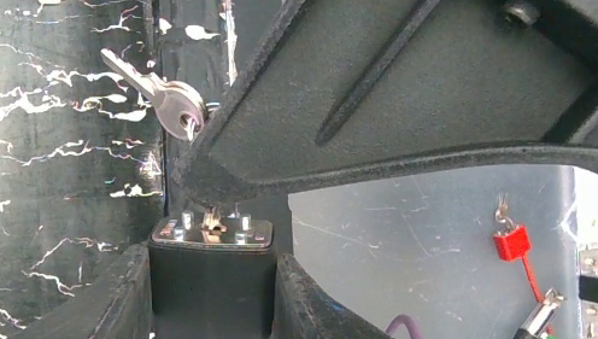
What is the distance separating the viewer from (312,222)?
1.658ft

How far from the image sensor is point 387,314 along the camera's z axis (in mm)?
541

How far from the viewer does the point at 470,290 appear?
0.595 meters

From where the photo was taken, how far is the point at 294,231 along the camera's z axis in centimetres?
49.5

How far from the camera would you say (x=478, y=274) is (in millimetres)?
601

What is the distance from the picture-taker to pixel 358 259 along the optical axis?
52.8 cm

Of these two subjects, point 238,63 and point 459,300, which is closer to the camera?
point 238,63

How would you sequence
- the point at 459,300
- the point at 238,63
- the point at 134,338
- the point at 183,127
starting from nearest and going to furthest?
the point at 134,338 < the point at 183,127 < the point at 238,63 < the point at 459,300

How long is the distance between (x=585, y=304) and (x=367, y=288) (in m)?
0.316

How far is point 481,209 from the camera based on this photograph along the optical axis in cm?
60.8

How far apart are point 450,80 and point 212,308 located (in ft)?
0.254

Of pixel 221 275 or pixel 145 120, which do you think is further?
pixel 145 120

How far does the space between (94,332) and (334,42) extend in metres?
0.076

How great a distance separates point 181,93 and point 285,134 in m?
0.029

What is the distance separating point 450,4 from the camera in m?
0.114

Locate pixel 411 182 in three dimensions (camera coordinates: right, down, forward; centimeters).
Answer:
(11.4, 1.5, 56.4)

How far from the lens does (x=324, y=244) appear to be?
510 mm

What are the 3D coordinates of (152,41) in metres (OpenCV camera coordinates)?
(-0.126, -0.110, 0.441)

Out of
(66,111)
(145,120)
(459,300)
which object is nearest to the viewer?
(66,111)

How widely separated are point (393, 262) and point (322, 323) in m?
0.471

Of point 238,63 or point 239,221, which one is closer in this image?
point 239,221

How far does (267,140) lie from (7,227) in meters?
0.341

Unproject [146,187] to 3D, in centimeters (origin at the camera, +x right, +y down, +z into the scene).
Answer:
(-13.0, 1.5, 43.1)
